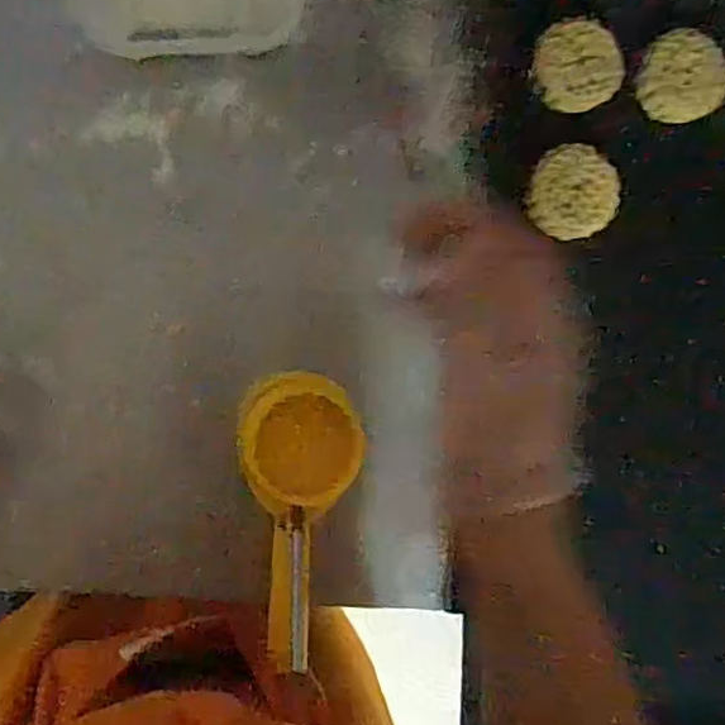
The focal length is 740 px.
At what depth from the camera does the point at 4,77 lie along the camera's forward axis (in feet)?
1.724

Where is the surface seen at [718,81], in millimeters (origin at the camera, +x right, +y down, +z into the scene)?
(269, -216, 591)

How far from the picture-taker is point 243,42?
57.3 centimetres

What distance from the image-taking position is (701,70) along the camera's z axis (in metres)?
0.584

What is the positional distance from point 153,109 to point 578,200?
335mm

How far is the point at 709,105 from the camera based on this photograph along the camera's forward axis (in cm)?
60.1

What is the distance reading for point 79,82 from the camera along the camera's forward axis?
0.544 m

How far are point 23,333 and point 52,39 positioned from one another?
0.226m

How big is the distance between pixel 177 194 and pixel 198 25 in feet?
0.431

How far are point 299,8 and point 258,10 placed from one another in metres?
0.033

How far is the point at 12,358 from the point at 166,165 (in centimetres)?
19.6

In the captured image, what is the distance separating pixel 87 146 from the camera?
21.87 inches

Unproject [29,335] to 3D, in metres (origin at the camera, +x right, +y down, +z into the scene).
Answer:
(-0.261, -0.021, 0.555)

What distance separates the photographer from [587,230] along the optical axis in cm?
57.2

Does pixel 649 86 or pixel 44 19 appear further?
pixel 649 86

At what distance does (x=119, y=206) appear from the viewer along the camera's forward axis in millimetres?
572

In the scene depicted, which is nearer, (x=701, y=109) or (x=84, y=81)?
(x=84, y=81)

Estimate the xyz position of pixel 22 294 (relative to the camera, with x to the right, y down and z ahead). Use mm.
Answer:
(-267, -54, 552)

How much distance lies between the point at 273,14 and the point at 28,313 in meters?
0.307

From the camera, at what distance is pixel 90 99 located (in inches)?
21.61

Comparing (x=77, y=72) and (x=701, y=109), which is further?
(x=701, y=109)
